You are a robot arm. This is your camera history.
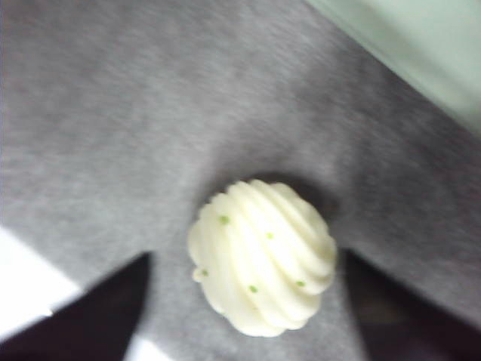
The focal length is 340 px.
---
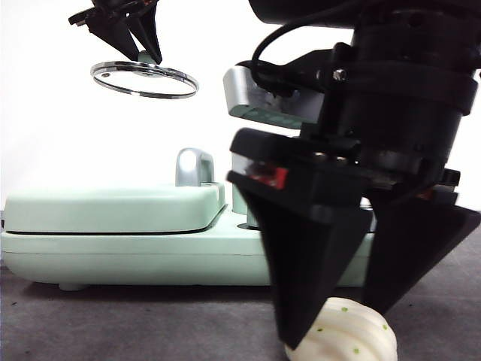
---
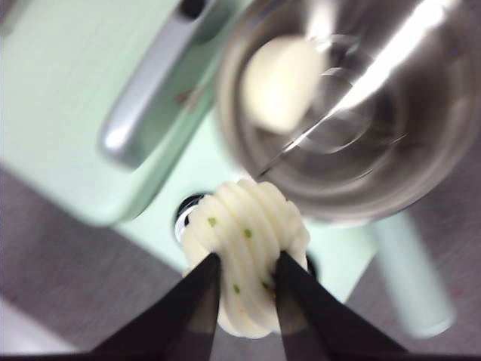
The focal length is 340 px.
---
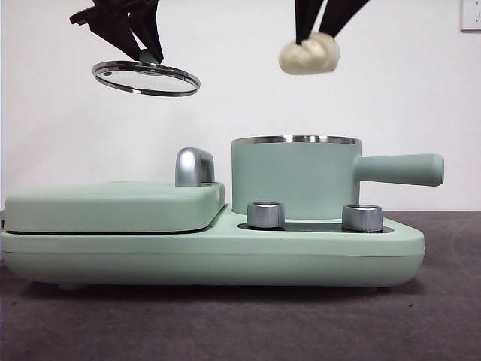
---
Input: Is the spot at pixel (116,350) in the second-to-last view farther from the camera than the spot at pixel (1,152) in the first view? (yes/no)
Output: No.
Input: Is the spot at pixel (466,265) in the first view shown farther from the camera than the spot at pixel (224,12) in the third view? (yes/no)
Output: No.
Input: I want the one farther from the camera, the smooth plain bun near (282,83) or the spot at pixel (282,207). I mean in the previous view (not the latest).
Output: The smooth plain bun near (282,83).
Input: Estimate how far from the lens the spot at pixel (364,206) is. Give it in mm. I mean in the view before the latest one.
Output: 204 millimetres.
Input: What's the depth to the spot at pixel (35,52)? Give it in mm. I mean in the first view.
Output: 144 millimetres.
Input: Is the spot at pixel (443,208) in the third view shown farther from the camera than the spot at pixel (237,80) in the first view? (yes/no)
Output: Yes.
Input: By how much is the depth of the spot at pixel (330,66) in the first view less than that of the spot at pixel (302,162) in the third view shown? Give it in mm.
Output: 109 millimetres.
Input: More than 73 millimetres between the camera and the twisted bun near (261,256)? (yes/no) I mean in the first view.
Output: Yes.
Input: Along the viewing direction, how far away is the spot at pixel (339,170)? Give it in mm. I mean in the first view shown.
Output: 138 millimetres.
